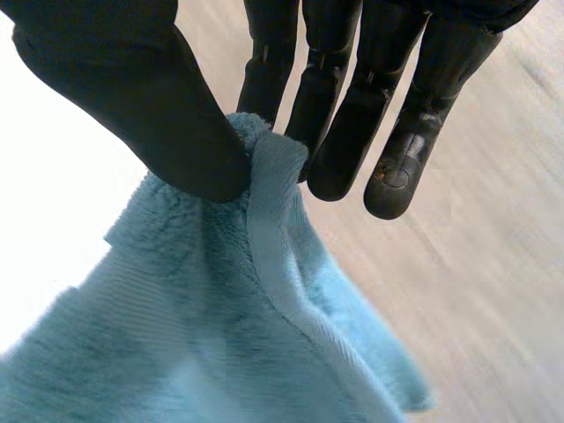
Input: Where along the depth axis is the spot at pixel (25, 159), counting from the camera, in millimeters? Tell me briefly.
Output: The camera sees the spot at pixel (25, 159) at a depth of 515 mm.
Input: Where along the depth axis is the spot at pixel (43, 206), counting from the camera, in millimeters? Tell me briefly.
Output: The camera sees the spot at pixel (43, 206) at a depth of 513 mm.
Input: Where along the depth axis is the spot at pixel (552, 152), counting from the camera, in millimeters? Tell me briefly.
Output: The camera sees the spot at pixel (552, 152) at a depth of 487 mm.
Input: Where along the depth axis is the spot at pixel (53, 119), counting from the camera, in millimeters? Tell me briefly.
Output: The camera sees the spot at pixel (53, 119) at a depth of 505 mm.
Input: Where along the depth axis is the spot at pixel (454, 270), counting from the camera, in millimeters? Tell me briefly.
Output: The camera sees the spot at pixel (454, 270) at a depth of 527 mm.
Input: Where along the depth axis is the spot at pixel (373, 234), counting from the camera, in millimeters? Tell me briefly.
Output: The camera sees the spot at pixel (373, 234) at a depth of 552 mm.
